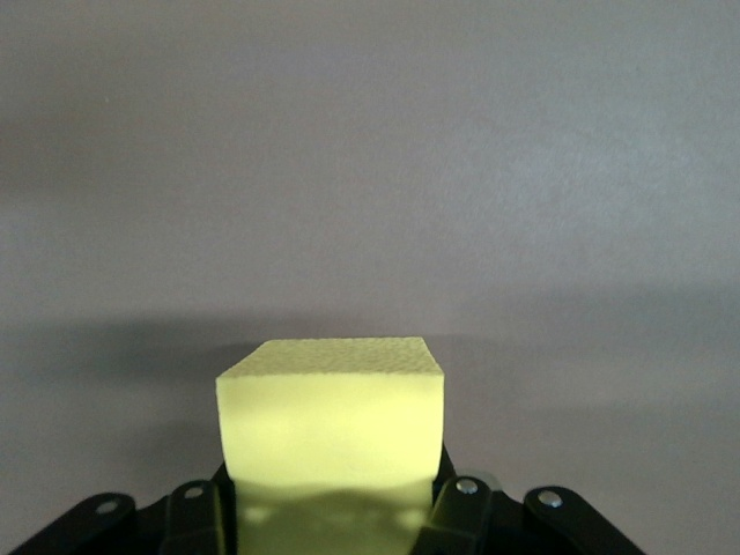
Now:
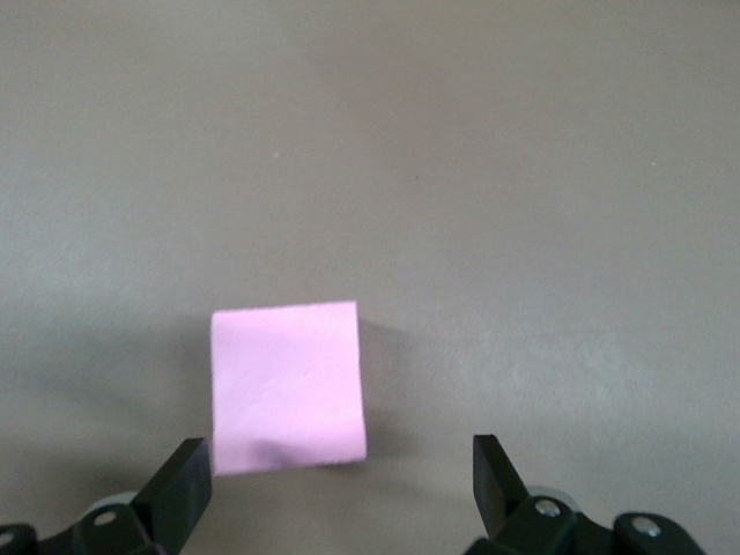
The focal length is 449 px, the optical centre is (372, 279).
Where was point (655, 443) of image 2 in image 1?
out of view
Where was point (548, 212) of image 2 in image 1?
out of view
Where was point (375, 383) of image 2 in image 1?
out of view
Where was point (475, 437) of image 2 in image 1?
on the gripper
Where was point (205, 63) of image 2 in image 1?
out of view
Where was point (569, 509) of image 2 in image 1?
on the gripper
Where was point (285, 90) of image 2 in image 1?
out of view
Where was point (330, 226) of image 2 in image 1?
out of view
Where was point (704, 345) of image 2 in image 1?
out of view
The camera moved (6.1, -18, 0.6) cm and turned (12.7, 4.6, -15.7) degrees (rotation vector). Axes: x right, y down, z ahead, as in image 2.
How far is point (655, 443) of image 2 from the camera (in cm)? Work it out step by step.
Match in image 1: out of view, so can't triangulate
Estimated depth: about 24.3 cm
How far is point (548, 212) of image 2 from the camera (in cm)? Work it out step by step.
Match in image 1: out of view, so can't triangulate
Estimated depth: about 26.3 cm
